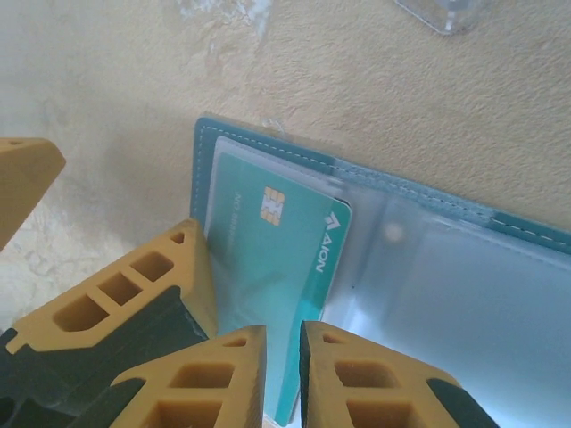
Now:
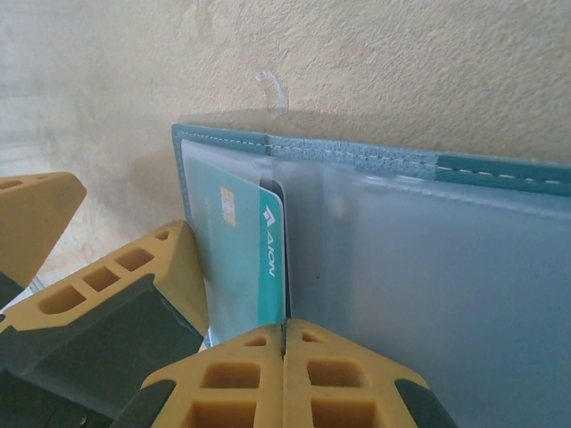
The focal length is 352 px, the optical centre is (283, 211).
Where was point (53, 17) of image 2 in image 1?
[24, 20]
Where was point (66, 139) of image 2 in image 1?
hidden
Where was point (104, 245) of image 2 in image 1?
[61, 253]
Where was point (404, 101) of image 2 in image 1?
[391, 164]
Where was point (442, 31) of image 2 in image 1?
[424, 121]
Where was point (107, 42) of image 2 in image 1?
[95, 60]
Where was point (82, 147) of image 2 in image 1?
hidden
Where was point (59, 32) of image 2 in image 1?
[29, 36]
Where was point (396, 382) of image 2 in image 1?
on the gripper
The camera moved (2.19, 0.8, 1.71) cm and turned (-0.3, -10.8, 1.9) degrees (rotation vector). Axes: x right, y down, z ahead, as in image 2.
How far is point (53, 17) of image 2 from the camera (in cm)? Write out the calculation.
Same point in image 1: (24, 20)
Lens distortion: small
Without the rotation = (24, 20) rotated by (0.3, 10.8, -1.9) degrees = (109, 45)
Parallax in x = 109 - 53 = 56 px
Pixels from centre = 109 - 283 = -174 px
Depth = (focal length × move right - pixels from centre × move ahead) / parallax = (352 × 2.19 - (-174) × 1.71) / 56 = (770.88 - (-297.54)) / 56 = 1068.42 / 56 = 19.1 cm
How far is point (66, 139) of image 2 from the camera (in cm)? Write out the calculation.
Same point in image 1: hidden, so can't triangulate
Estimated depth ≈ 23.7 cm
